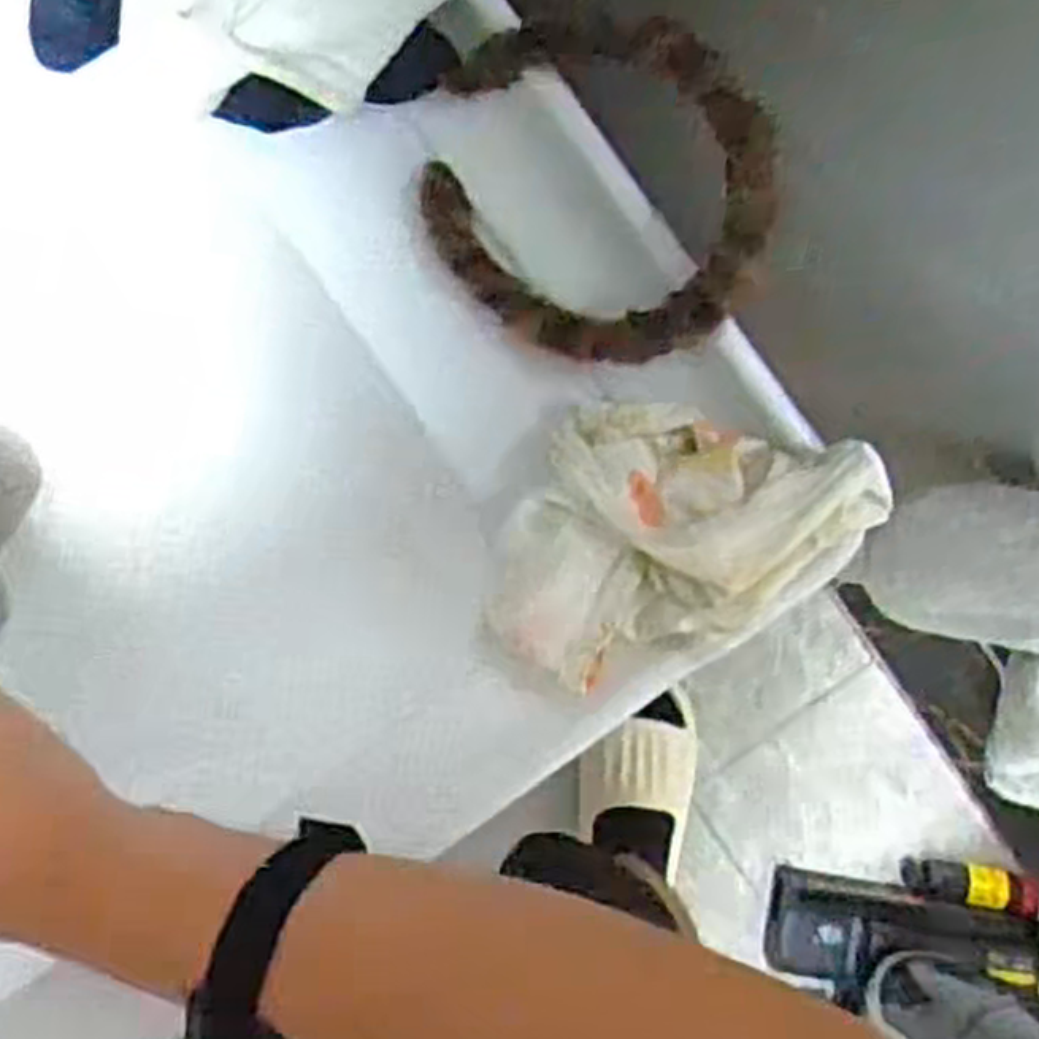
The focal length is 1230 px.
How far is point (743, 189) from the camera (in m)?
0.52
